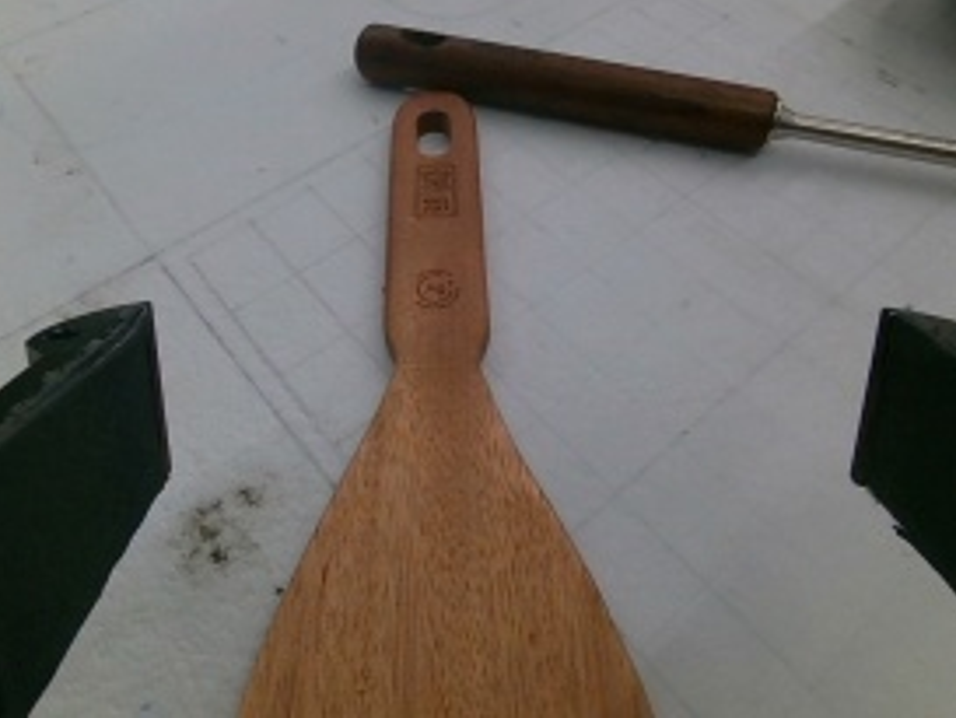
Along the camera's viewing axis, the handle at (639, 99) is 8.7 inches out.
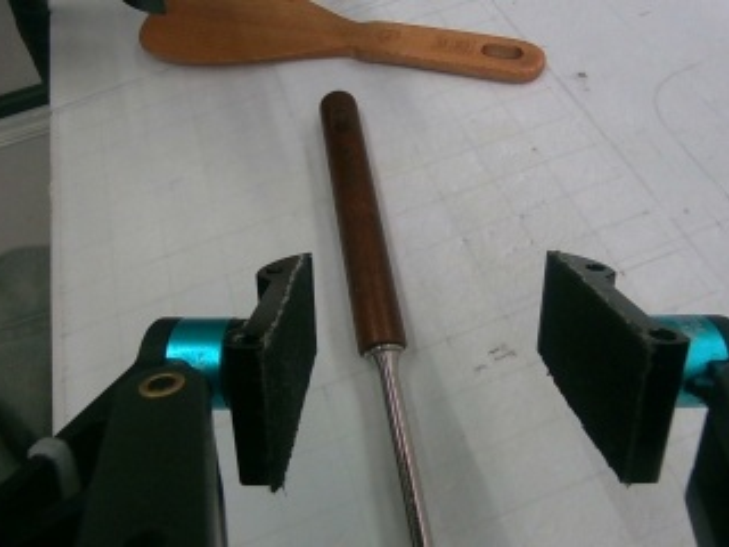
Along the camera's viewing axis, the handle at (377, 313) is 6.7 inches out.
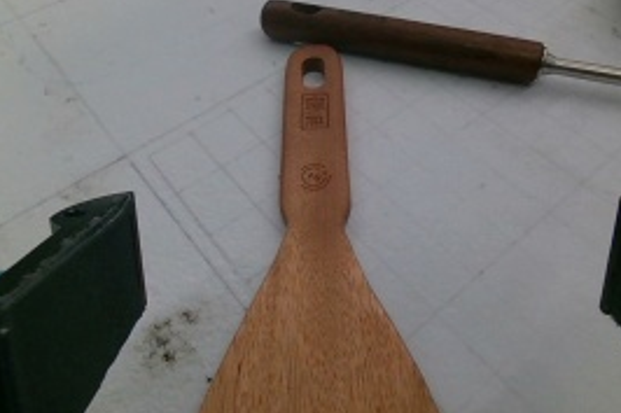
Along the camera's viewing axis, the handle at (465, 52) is 8.6 inches out.
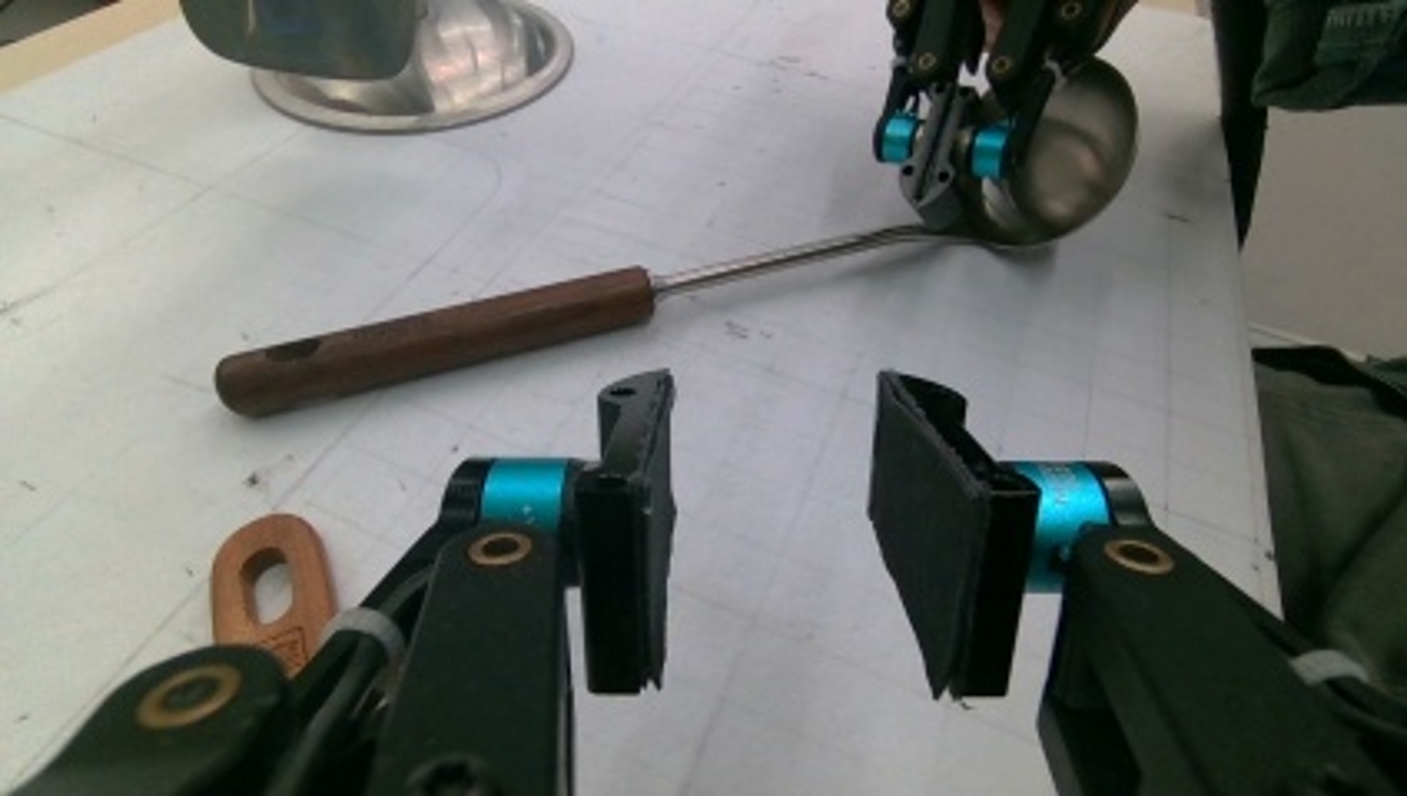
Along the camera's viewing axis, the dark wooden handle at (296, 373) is 7.8 inches out.
